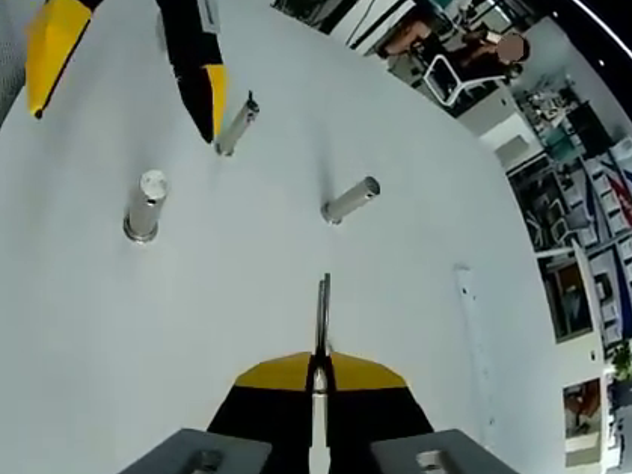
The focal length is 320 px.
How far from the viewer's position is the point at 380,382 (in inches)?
3.52

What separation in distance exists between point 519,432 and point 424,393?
350 millimetres

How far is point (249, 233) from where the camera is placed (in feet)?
0.868

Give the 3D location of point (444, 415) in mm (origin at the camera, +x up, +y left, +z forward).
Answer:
(-220, -156, 324)

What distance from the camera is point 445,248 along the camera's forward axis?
1.504 feet

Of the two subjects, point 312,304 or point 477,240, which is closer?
point 312,304

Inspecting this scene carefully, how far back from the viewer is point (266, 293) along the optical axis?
0.253m

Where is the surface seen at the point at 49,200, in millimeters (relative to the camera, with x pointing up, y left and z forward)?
(22, 188, 167)

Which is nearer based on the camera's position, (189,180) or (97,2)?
(97,2)

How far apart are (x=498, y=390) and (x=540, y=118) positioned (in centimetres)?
415.0

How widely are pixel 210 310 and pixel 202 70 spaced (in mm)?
163

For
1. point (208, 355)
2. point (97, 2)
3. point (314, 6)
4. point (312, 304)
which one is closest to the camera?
point (97, 2)

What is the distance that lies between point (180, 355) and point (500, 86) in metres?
3.607

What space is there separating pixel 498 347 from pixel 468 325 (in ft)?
0.385

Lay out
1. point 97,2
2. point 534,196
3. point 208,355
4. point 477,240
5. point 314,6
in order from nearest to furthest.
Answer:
point 97,2, point 208,355, point 477,240, point 314,6, point 534,196

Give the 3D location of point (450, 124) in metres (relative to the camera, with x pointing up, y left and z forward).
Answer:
(0.281, -0.346, 0.731)

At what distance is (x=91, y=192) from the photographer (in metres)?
0.190

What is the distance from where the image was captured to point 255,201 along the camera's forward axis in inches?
11.06

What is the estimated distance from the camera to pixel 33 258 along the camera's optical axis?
0.489 ft

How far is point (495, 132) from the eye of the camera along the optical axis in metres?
2.821

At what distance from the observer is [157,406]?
0.169 m

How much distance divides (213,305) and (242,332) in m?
0.029
